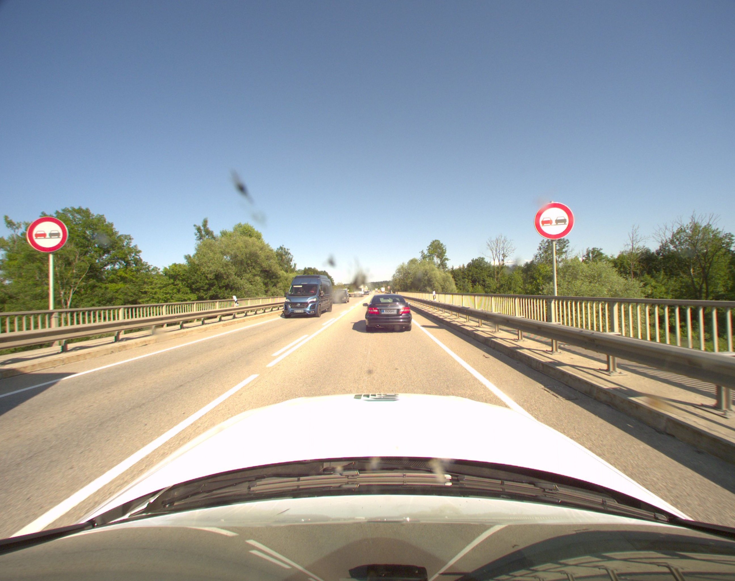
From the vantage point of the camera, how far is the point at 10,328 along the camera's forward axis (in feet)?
21.5

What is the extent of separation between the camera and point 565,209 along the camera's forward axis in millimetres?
7204

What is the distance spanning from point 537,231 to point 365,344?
555 cm

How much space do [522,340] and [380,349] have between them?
11.5 ft

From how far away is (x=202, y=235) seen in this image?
47.7 meters

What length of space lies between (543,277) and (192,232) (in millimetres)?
52832

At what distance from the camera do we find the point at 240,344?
8178 millimetres

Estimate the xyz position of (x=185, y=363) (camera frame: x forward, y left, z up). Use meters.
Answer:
(6.01, 4.09, -1.62)

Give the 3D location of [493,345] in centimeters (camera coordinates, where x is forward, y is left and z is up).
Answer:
(692, -305, -142)

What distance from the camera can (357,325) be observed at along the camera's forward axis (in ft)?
39.8

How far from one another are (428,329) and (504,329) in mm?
2724

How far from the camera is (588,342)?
4202 millimetres

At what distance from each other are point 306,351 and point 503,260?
81173mm

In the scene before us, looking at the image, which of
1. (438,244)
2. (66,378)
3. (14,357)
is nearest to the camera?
(66,378)

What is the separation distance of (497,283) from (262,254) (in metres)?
64.8

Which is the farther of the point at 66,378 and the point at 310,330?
the point at 310,330

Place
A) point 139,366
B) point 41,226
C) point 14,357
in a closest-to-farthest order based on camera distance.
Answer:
point 139,366 < point 14,357 < point 41,226

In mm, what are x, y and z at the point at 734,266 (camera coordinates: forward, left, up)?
(38452, -50526, 3141)

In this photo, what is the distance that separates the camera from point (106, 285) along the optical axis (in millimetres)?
47653

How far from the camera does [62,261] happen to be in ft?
102

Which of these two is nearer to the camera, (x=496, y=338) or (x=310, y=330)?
(x=496, y=338)

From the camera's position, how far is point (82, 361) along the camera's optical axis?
6.47 m

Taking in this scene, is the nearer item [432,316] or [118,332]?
[118,332]
